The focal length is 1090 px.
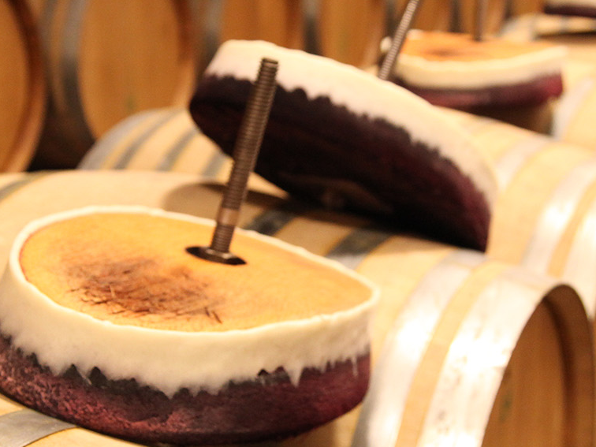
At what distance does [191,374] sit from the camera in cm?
95

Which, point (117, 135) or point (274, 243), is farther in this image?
point (117, 135)

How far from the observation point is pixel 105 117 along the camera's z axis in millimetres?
3153

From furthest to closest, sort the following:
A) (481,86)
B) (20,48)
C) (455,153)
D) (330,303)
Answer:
(20,48) > (481,86) > (455,153) > (330,303)

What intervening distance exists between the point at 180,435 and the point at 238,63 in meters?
0.49

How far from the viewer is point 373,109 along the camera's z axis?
4.05 ft

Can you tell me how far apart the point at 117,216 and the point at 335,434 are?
35cm

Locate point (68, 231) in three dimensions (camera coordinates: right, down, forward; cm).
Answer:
(-24, 1, 114)

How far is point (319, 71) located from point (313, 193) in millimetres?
321

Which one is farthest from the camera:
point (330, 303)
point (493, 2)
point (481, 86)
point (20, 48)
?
point (493, 2)

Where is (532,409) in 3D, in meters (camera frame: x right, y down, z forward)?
(0.31, 0.25, 1.45)

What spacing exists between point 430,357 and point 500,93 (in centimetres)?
96

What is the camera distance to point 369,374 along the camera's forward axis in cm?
110

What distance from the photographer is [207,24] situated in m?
3.42

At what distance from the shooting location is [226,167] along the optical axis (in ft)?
6.26

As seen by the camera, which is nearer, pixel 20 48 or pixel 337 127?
pixel 337 127

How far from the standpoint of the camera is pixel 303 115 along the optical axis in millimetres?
1235

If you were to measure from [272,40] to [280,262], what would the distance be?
2.69m

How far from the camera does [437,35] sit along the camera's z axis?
8.02 feet

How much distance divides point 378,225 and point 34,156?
1930 mm

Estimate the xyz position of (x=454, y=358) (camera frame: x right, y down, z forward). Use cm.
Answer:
(19, 16, 129)

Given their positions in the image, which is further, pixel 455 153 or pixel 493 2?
pixel 493 2

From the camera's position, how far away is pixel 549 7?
3.12 metres
